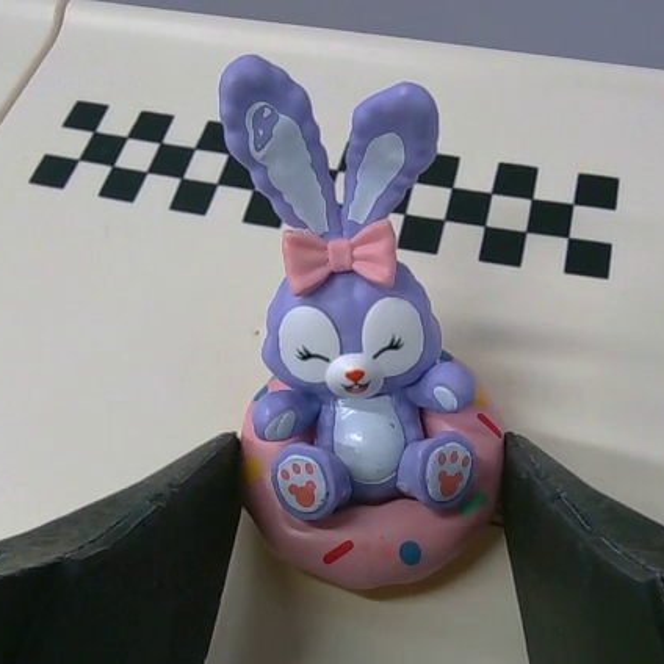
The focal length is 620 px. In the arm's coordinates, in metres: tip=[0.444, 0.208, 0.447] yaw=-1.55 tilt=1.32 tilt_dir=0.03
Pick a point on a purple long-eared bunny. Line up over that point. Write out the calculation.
Purple long-eared bunny: at (353, 345)
Where the gripper would land: (368, 448)
Gap right in the picture ≈ 0.001 m
Gap up in the picture ≈ 0.008 m
Picture right, in the arm's axes = (cos(yaw), sin(yaw)) = (cos(-1.55), sin(-1.55)) = (0.021, -1.000)
Picture up, in the arm's axes = (-sin(yaw), cos(yaw)) = (1.000, 0.021)
Move = gap right * picture right + gap up * picture up = 0.001 * (0.021, -1.000) + 0.008 * (1.000, 0.021) = (0.008, -0.001) m
Target = tip + move = (0.444, 0.208) + (0.008, -0.001) = (0.452, 0.207) m
Distance to move = sqrt(0.008^2 + (-0.001)^2) = 0.008 m
Already lined up (within 0.02 m)? 0.008 < 0.02, so yes
